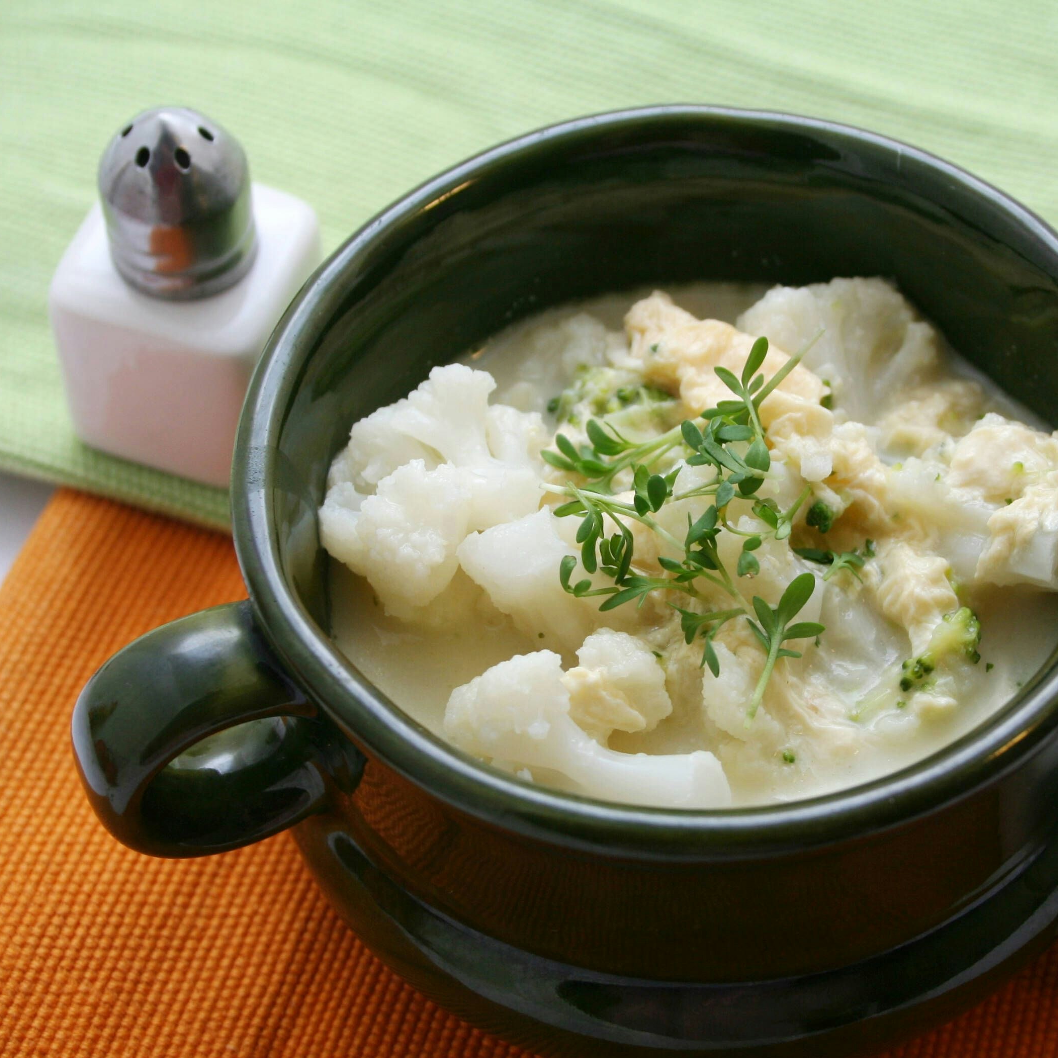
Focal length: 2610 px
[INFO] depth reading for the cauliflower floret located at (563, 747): 32.2 cm
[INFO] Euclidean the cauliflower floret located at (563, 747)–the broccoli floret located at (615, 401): 6.2 cm
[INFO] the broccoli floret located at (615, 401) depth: 36.4 cm
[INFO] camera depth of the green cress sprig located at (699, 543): 33.4 cm
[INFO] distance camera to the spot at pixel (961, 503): 34.6 cm
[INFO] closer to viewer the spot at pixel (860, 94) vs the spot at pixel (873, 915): The spot at pixel (873, 915)
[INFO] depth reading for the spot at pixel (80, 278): 41.2 cm
